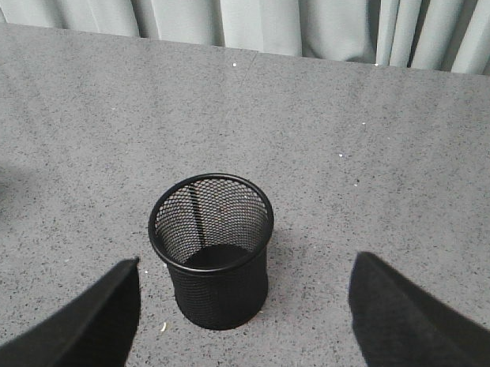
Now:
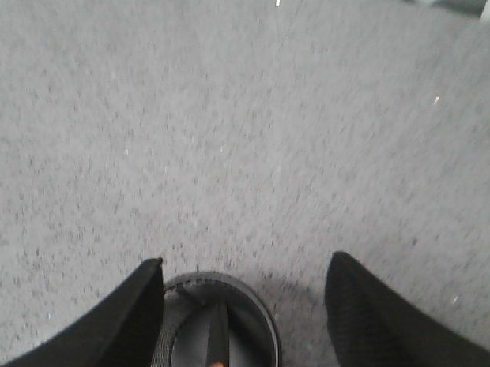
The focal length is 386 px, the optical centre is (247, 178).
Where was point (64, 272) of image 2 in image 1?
[79, 231]
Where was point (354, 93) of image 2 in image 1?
[297, 107]
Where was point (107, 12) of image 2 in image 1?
[106, 74]
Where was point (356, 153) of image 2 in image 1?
[305, 139]
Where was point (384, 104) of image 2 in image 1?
[319, 111]
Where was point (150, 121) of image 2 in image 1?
[145, 133]
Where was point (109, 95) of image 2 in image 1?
[111, 120]
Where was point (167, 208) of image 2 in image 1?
[164, 182]
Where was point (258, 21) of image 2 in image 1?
[222, 74]
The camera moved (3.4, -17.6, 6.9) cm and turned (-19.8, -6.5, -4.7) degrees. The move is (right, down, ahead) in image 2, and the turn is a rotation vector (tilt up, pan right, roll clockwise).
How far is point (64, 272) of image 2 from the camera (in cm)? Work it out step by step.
In image 1: (79, 231)
Lens distortion: small
With the camera's turn undone = (79, 231) rotated by (19.8, 6.5, 4.7) degrees = (128, 85)
Shift in y = 85 − 272 = -187 px
Pixels from centre = 85 − 178 = -93 px
Depth = (focal length × move down − pixels from centre × move ahead) ÷ shift = (386 × (-17.6) − (-93) × 6.9) ÷ (-187) = (-6793.6 − (-641.7)) ÷ (-187) = -6151.9 ÷ (-187) = 32.9 cm
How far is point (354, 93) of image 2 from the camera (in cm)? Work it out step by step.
In image 1: (297, 107)
Lens distortion: small
With the camera's turn undone = (297, 107) rotated by (19.8, 6.5, 4.7) degrees = (366, -43)
Shift in y = -43 − 93 = -136 px
Pixels from centre = -43 − 178 = -221 px
Depth = (focal length × move down − pixels from centre × move ahead) ÷ shift = (386 × (-17.6) − (-221) × 6.9) ÷ (-136) = (-6793.6 − (-1524.9)) ÷ (-136) = -5268.7 ÷ (-136) = 38.7 cm
